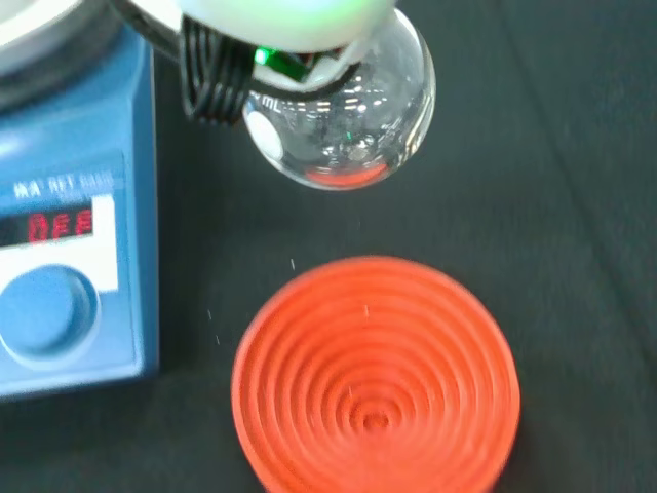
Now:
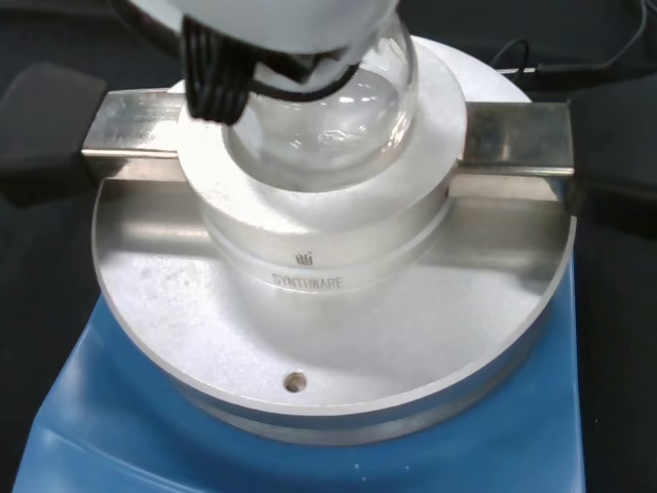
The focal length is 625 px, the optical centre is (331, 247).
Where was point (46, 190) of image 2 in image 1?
out of view
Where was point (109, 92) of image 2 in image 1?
out of view
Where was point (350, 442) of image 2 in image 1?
out of view
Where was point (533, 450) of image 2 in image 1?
[112, 86]
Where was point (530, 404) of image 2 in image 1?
[113, 69]
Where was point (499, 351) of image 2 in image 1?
[60, 15]
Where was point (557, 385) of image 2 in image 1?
[130, 59]
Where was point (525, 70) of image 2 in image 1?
out of view
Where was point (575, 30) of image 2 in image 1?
out of view
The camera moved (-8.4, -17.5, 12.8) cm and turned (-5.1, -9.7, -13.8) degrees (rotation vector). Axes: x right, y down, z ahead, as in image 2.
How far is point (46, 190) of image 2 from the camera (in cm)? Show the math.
In image 1: out of view, so can't triangulate
Depth by eye: about 17.7 cm
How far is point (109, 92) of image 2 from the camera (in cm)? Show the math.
In image 1: out of view, so can't triangulate
Depth by eye: about 18.4 cm
